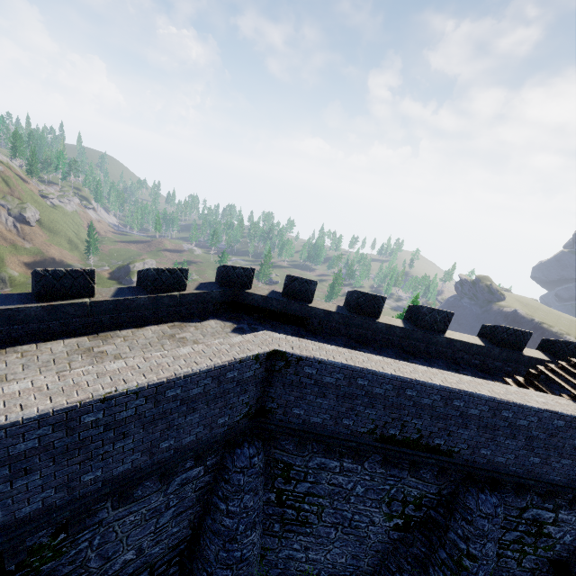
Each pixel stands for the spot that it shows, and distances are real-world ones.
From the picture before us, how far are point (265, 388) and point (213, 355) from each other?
2.28 meters

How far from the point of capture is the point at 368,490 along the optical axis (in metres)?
10.4

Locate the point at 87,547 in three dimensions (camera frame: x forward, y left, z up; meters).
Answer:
(7.10, 4.94, -6.40)

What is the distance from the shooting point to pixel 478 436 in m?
8.91

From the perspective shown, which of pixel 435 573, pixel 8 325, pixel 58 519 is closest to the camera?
pixel 58 519

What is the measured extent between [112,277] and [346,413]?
8711 cm

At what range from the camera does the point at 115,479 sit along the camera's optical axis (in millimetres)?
6258

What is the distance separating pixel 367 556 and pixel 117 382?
41.0ft

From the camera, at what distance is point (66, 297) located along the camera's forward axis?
26.7ft

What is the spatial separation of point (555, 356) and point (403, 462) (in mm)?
8983

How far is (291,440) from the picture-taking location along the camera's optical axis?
32.4ft

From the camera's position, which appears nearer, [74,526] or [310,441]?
[74,526]

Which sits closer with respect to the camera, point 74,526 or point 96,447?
point 96,447

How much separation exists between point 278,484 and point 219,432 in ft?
14.2

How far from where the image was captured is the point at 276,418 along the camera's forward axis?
9.01m

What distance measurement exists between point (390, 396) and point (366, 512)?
561cm

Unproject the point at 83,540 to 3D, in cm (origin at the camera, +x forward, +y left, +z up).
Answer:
(692, 492, -607)

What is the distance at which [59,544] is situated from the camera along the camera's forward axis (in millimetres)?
6531

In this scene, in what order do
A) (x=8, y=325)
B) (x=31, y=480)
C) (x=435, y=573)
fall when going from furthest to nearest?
1. (x=435, y=573)
2. (x=8, y=325)
3. (x=31, y=480)

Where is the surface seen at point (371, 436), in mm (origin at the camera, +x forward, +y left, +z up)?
(9086, -2626, -4699)

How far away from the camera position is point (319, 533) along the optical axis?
10586 millimetres

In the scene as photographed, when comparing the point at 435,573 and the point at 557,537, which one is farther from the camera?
the point at 557,537

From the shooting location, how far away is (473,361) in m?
12.6
